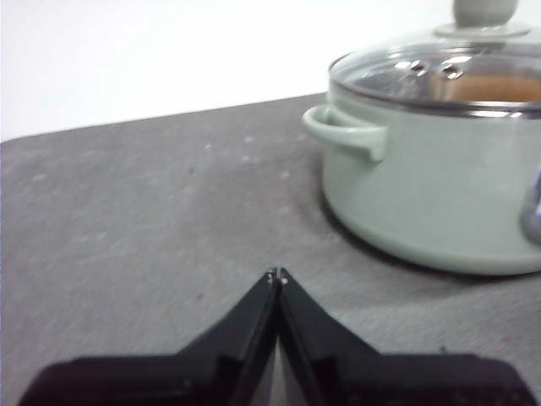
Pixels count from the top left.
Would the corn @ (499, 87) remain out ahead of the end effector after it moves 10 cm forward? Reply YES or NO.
YES.

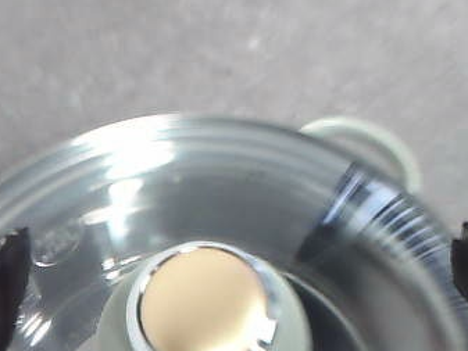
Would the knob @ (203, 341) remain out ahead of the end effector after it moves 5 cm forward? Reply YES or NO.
NO.

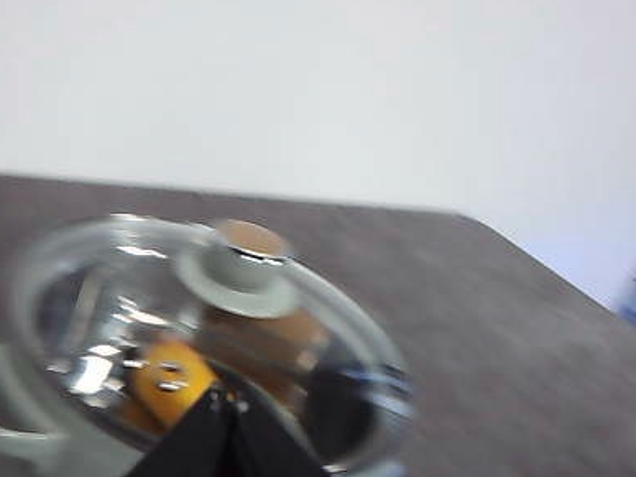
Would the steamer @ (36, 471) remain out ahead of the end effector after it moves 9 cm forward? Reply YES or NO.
YES.

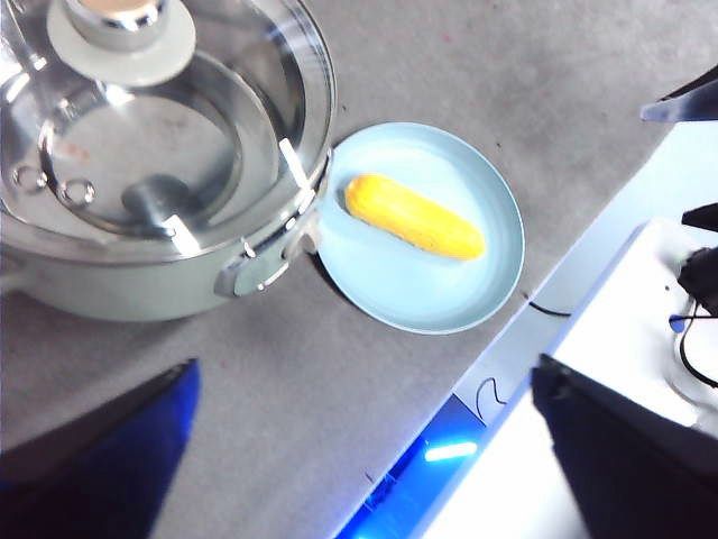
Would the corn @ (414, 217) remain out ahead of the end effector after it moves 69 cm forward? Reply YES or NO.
NO.

